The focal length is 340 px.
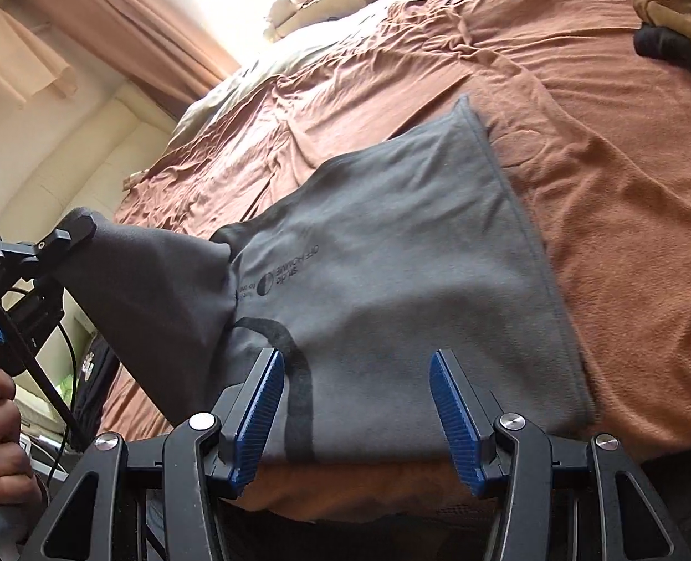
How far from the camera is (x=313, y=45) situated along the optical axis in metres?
1.039

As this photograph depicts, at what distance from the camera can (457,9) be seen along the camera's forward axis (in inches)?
19.70

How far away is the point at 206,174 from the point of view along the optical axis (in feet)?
3.065

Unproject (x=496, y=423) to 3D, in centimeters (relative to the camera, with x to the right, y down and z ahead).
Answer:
(3.8, 3.7, 7.7)

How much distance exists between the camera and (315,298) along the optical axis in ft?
0.990

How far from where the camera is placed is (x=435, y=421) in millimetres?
183

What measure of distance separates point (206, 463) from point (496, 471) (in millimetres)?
68

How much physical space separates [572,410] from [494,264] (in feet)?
0.340

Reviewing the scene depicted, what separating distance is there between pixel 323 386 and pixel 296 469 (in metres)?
0.072

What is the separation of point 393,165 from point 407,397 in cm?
23.7

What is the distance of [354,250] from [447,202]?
92mm

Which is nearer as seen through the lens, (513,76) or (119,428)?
(513,76)

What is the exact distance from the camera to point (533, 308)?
0.171 meters

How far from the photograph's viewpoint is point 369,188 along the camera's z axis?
34.6 cm

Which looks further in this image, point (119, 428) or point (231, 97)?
point (231, 97)

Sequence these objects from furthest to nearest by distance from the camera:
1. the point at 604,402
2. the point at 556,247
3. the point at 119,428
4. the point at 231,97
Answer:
1. the point at 231,97
2. the point at 119,428
3. the point at 556,247
4. the point at 604,402

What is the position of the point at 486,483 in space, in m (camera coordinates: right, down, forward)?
(0.031, 0.047, 0.065)

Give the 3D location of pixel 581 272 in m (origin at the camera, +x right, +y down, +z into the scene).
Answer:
(0.144, -0.003, 0.178)

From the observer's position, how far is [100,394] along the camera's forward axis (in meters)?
0.604

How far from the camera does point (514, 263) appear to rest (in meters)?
0.193

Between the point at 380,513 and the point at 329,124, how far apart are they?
23.32 inches

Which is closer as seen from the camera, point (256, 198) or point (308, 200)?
point (308, 200)

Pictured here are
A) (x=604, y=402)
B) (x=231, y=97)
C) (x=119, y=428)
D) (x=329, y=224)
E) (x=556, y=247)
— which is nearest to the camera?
(x=604, y=402)
